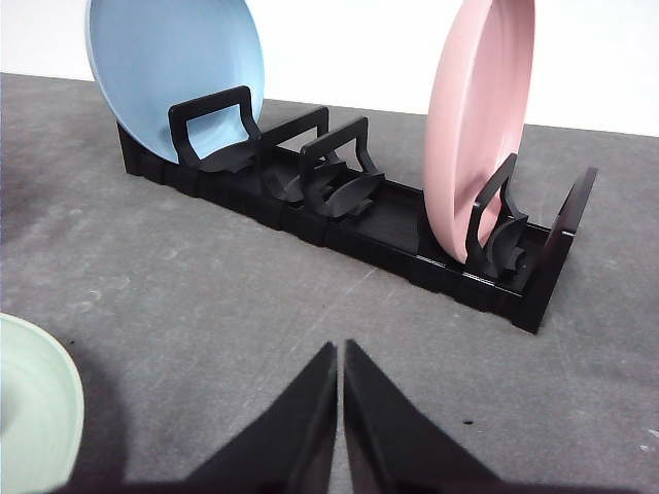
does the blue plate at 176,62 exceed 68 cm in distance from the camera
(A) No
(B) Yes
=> (A) No
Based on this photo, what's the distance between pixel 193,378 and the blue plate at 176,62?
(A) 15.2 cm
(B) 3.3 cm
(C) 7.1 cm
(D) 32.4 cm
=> (D) 32.4 cm
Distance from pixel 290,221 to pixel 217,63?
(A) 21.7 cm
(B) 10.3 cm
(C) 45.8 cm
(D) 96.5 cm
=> (A) 21.7 cm
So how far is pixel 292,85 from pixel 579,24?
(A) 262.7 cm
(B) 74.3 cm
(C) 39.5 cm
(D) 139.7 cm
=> (C) 39.5 cm
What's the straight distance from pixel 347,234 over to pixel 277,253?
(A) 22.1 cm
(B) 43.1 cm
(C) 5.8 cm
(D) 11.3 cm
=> (C) 5.8 cm
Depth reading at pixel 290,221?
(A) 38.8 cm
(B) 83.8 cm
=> (A) 38.8 cm
